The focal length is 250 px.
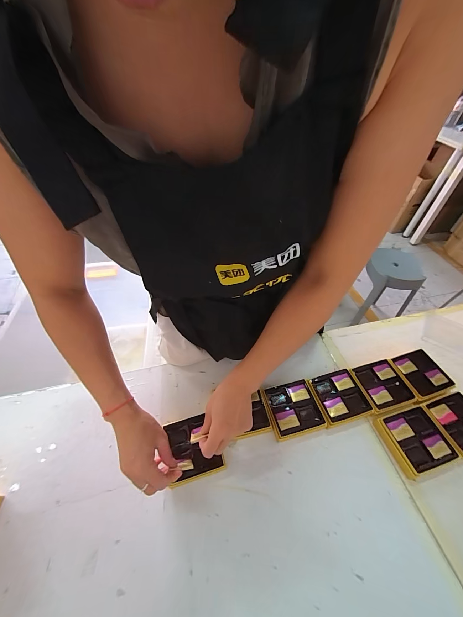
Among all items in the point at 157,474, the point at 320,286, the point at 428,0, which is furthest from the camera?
the point at 157,474

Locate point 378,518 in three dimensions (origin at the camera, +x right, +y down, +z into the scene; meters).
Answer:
(0.235, 0.337, 0.393)

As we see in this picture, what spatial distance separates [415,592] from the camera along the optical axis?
345 mm

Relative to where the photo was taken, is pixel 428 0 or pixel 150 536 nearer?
pixel 428 0

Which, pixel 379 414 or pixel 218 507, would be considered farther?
pixel 379 414

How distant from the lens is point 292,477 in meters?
0.43

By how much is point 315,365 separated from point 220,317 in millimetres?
308

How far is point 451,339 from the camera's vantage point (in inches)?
25.22

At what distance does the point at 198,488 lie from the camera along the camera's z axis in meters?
0.42

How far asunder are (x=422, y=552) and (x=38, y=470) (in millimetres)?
636

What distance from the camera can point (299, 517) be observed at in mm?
397

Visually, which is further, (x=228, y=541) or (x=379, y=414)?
(x=379, y=414)

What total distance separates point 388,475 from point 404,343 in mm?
335

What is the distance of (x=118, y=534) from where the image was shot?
38.3 centimetres

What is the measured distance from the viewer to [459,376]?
55.1 cm

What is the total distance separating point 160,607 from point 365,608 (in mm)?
281

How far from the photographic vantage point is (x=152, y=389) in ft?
1.74

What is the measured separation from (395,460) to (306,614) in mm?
265

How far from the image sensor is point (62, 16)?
0.13 meters

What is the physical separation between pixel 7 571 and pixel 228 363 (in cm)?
46.7

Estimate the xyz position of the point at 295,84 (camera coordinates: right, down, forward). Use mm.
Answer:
(40, -141, 154)

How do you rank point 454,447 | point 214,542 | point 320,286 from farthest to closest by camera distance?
point 454,447 > point 214,542 > point 320,286

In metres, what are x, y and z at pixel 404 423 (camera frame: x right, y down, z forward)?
(0.325, 0.216, 0.463)
